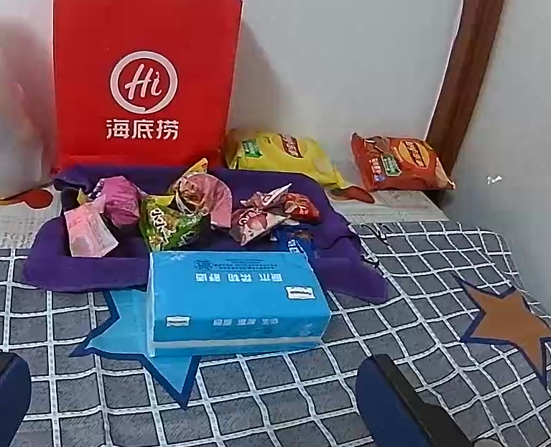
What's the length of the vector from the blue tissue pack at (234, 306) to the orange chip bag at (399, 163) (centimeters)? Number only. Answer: 49.6
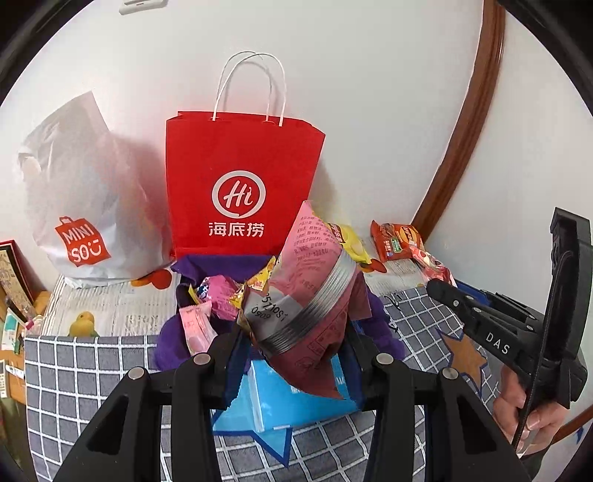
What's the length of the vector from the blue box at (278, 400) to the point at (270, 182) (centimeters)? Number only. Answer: 29.5
